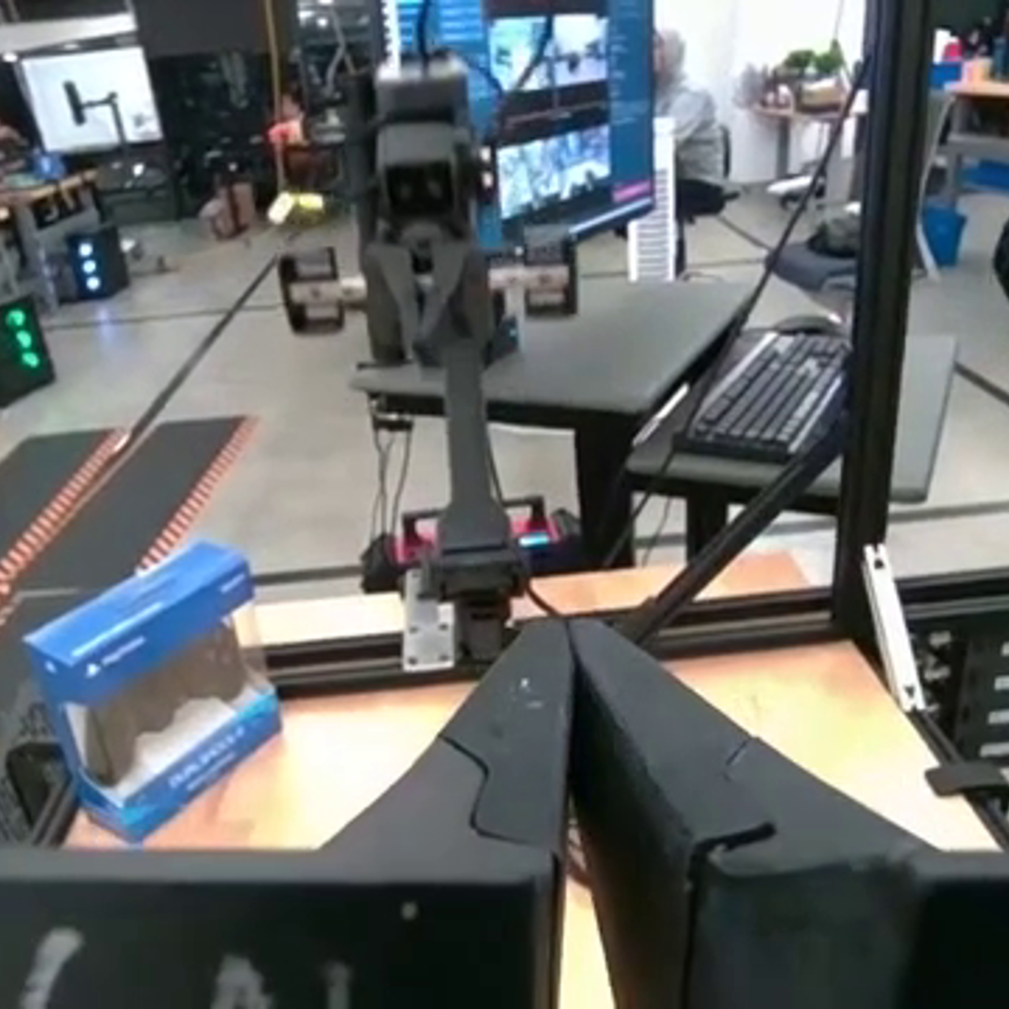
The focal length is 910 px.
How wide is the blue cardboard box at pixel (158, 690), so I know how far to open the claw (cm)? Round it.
approximately 17 centimetres

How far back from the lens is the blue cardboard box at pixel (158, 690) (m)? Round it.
approximately 0.74 metres

